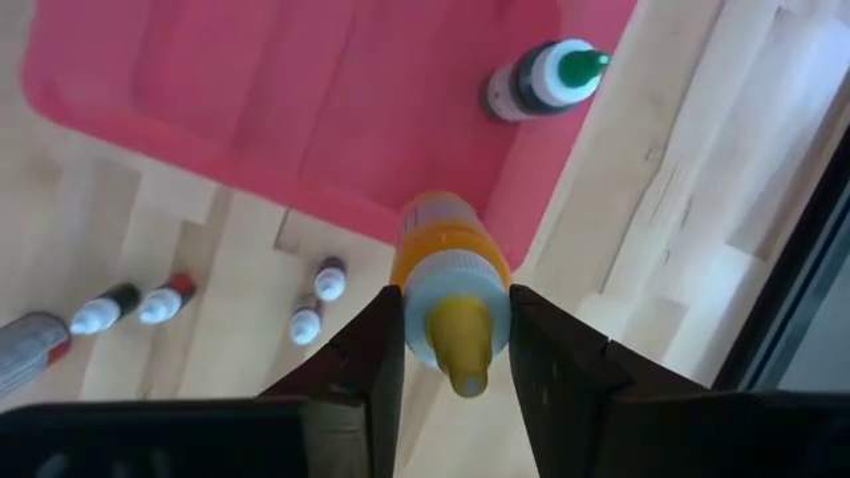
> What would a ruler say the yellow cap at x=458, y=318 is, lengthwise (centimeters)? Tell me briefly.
close to 2.1 cm
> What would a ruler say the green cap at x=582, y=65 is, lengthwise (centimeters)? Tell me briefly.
close to 2.0 cm
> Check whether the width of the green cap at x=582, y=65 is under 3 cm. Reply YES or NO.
YES
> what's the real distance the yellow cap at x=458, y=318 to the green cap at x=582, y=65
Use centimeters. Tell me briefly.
The distance is about 13.9 cm.
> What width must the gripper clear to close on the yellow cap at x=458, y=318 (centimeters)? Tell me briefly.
About 1.2 cm.
